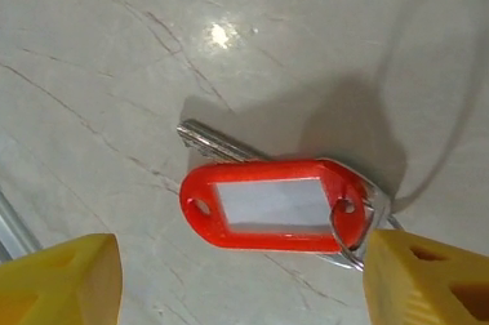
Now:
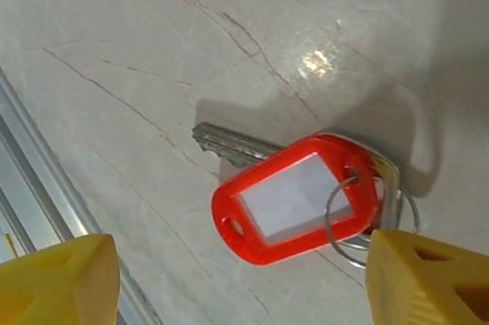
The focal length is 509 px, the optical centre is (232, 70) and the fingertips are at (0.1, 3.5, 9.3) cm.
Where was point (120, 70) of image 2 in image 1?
[41, 59]
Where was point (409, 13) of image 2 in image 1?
[314, 25]
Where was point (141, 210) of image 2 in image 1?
[59, 194]
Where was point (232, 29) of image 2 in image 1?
[156, 27]
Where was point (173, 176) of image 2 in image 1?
[94, 161]
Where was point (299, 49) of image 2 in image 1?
[218, 50]
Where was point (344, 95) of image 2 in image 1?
[257, 92]
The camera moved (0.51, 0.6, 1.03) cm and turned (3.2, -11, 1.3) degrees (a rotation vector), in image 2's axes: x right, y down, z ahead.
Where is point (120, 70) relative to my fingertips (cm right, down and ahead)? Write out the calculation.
Match in image 1: (41, 59)
Lens distortion: small
Corrected for the turn = (41, 59) rotated by (-3.2, 11, -1.3) degrees = (146, 90)
Disparity in x = 146 - 120 = 26 px
Pixels from centre = 146 - 232 = -86 px
Depth = (focal length * move right - pixels from centre * move ahead) / disparity = (509 * 0.51 - (-86) * 1.03) / 26 = (259.59 - (-88.58)) / 26 = 348.17 / 26 = 13.4 cm
Right of the camera = (x - centre x) * depth / focal length = (120 - 232) * 13.4 / 509 = -2.9 cm
Down from the camera = (y - centre y) * depth / focal length = (70 - 70) * 13.4 / 509 = 0.0 cm
Offset = (right, down, depth) - fingertips = (-2.9, 0.0, 13.4) - (0.1, 3.5, 9.3) = (-3.0, -3.5, 4.1) cm
Between the fingers? no
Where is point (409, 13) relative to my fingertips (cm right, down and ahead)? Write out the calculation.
Match in image 1: (314, 25)
Lens distortion: small
Corrected for the turn = (314, 25) rotated by (-3.2, 11, -1.3) degrees = (418, 49)
Disparity in y = 49 - 13 = 36 px
Pixels from centre = 49 - 70 = -21 px
Depth = (focal length * move down - pixels from centre * move ahead) / disparity = (509 * 0.6 - (-21) * 1.03) / 36 = (305.4 - (-21.63)) / 36 = 327.03 / 36 = 9.1 cm
Right of the camera = (x - centre x) * depth / focal length = (409 - 232) * 9.1 / 509 = 3.2 cm
Down from the camera = (y - centre y) * depth / focal length = (13 - 70) * 9.1 / 509 = -1.0 cm
Offset = (right, down, depth) - fingertips = (3.2, -1.0, 9.1) - (0.1, 3.5, 9.3) = (3.1, -4.5, -0.2) cm
Between the fingers? no
